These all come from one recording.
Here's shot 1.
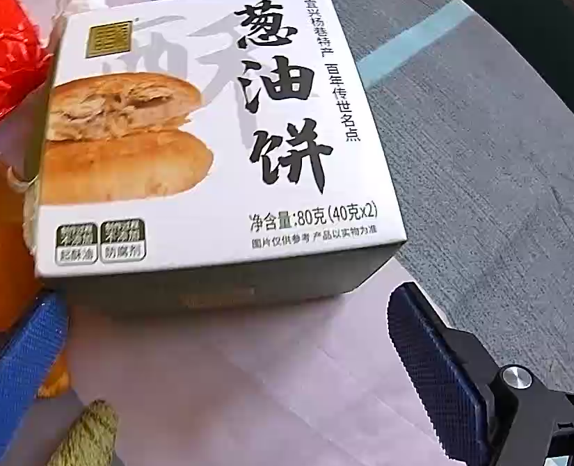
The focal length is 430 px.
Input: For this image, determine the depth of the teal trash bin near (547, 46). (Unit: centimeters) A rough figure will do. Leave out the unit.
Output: 40
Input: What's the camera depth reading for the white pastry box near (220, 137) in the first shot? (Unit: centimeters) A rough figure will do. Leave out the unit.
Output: 11
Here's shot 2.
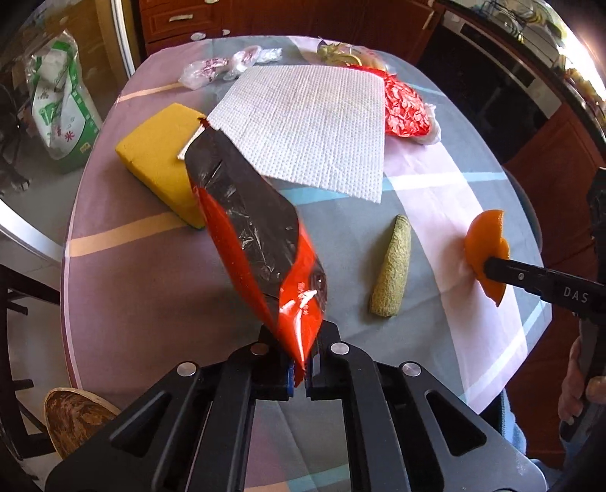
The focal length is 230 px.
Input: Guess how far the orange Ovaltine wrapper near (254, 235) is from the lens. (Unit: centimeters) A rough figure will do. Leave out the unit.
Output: 7
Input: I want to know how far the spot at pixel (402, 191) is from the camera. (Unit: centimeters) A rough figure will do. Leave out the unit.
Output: 19
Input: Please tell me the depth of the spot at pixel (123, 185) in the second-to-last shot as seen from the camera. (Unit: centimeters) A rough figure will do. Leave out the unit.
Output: 11
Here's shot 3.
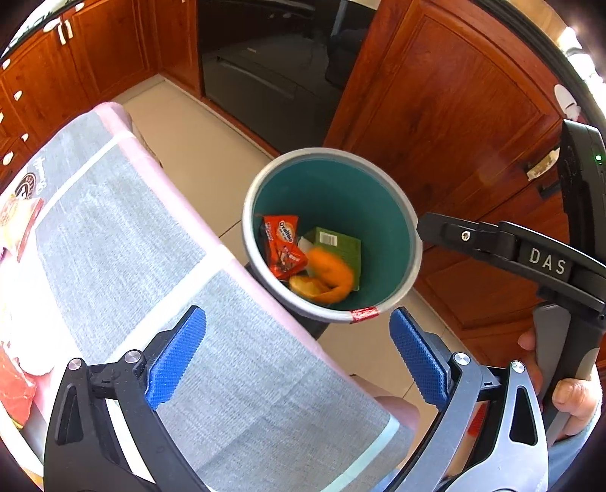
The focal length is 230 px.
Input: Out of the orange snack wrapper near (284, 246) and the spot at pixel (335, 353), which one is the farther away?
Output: spot at pixel (335, 353)
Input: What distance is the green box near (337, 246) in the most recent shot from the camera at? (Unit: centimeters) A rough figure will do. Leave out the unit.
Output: 39
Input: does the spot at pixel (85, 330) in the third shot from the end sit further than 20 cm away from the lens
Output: No.
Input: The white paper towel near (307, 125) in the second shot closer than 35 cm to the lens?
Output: Yes.
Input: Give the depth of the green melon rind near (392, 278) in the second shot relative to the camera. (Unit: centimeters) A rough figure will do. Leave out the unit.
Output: 15
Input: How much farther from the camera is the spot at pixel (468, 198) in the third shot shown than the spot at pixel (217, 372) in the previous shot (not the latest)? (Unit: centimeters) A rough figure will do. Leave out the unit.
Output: 27
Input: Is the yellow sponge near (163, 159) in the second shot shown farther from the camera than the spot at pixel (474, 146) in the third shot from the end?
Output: No.
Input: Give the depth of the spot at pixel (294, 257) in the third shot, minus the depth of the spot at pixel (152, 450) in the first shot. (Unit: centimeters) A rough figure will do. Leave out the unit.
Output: 20
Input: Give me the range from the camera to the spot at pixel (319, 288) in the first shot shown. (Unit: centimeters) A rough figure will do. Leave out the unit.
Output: 15
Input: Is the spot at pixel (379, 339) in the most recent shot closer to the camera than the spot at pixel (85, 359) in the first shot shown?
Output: No.
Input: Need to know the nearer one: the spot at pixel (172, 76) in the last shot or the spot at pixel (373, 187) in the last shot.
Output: spot at pixel (373, 187) in the last shot
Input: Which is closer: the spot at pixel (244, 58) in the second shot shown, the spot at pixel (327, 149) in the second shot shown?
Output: spot at pixel (327, 149) in the second shot shown
